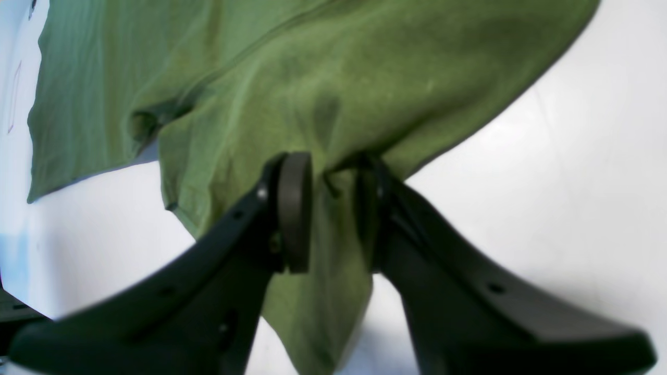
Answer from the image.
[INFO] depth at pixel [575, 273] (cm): 8.7
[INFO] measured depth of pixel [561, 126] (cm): 8.7
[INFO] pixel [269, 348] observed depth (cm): 15.3
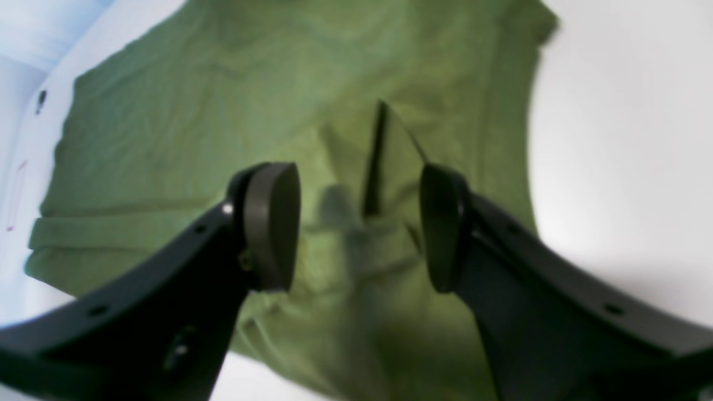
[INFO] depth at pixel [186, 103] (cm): 31.1
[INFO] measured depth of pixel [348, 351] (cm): 15.9
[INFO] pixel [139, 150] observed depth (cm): 34.8
